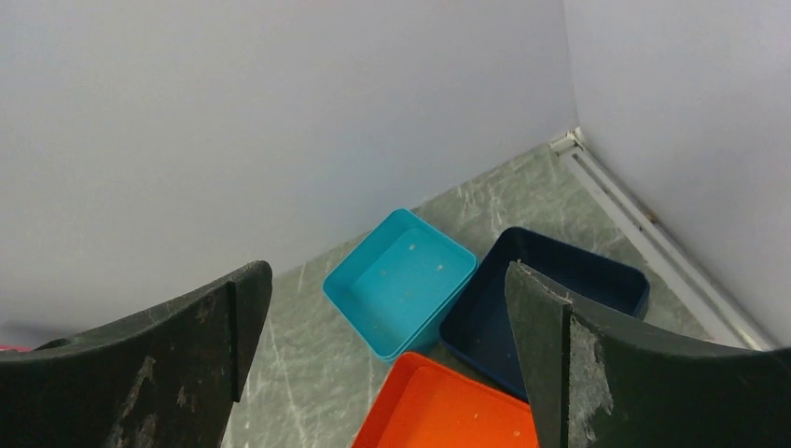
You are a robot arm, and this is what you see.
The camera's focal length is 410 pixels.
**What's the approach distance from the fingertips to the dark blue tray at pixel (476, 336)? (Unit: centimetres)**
14.7 centimetres.

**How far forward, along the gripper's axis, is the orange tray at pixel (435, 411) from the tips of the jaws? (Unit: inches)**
I'd say 2.4 inches.

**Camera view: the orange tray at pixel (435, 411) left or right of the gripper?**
Right, I think.

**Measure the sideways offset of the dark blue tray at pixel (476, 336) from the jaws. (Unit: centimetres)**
Roughly 10.2 centimetres right for the dark blue tray at pixel (476, 336).

